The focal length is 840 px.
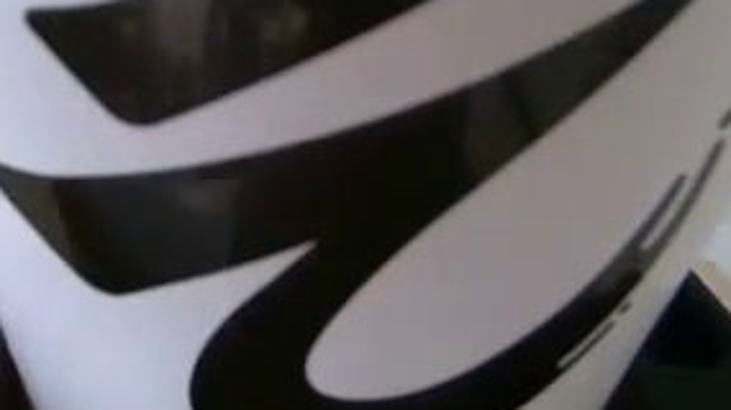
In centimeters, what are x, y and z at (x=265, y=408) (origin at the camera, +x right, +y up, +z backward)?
(-0.8, -1.6, -6.6)

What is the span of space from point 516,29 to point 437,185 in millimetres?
11

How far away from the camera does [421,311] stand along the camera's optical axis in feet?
0.202

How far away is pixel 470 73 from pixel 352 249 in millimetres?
14

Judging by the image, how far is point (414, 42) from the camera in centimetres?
4.8

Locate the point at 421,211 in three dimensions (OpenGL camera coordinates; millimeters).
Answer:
(3, 0, -56)

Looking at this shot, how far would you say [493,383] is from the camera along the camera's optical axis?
69mm

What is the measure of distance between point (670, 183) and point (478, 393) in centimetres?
2.1

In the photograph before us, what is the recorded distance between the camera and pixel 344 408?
0.218 ft

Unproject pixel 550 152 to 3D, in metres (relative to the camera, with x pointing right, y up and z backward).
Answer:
(0.011, 0.003, -0.056)

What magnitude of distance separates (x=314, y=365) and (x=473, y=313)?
1.2cm

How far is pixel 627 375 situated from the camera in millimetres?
86

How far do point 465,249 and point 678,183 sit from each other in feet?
0.051

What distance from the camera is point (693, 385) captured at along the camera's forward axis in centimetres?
8.5

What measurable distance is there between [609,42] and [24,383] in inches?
2.44

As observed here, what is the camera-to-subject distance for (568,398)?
0.247ft

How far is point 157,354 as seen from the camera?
0.208 feet

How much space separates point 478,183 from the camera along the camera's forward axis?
0.182ft
